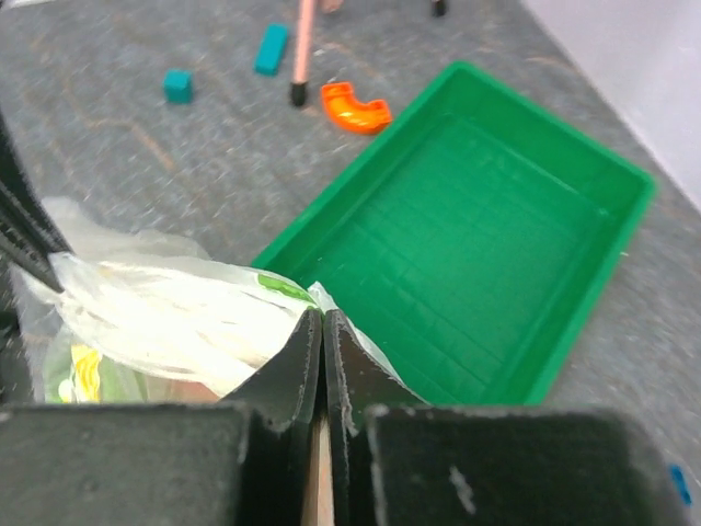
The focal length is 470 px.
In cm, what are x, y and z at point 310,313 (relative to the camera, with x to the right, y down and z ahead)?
(-1.2, 1.5, 13.5)

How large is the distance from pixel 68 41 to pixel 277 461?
2.133ft

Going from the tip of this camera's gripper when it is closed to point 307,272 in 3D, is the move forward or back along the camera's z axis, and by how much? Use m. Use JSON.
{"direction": "forward", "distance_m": 0.302}

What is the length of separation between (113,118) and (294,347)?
493 mm

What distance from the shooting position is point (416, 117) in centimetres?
49.2

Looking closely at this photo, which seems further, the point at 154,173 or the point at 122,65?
the point at 122,65

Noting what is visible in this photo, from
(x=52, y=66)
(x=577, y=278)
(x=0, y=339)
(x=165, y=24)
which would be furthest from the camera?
(x=165, y=24)

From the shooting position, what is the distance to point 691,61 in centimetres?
51.6

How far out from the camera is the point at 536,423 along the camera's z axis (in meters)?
0.034

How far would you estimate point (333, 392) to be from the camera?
8.4 centimetres

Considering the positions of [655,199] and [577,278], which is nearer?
[577,278]

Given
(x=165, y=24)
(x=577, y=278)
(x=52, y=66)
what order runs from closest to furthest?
(x=577, y=278)
(x=52, y=66)
(x=165, y=24)

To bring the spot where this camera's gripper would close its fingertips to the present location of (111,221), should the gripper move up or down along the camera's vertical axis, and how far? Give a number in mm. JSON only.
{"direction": "up", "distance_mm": 57}

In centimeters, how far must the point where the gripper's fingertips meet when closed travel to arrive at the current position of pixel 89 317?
9.3

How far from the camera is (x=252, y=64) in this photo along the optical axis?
1.832 feet

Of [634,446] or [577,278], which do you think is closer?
[634,446]

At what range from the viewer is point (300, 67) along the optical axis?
0.508 m

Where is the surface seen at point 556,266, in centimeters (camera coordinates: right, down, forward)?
(21.1, 0.4, 49.3)

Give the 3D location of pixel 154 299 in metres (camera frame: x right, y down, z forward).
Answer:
(-0.071, 0.013, 0.169)

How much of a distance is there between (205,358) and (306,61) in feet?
1.400

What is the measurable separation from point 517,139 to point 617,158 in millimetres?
101

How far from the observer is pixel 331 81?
56.3 centimetres

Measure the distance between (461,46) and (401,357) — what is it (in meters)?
0.424

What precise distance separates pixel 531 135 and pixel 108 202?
447 millimetres

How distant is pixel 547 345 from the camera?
40.8 centimetres

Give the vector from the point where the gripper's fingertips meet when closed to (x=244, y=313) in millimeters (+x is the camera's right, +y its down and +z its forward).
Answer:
(-28, 0, 13)

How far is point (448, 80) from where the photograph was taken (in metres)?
0.508
